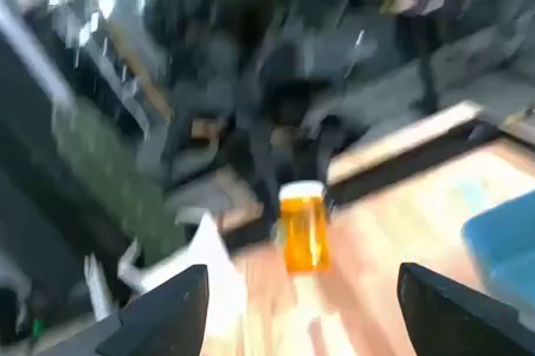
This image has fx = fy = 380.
- Give me the depth of the white cap at column 304, row 188. [inches] Reply in plain English.
- The camera sees the white cap at column 304, row 188 at a depth of 12 inches.
- Gripper aimed at the white cap at column 304, row 188, within 1 inch?
- no
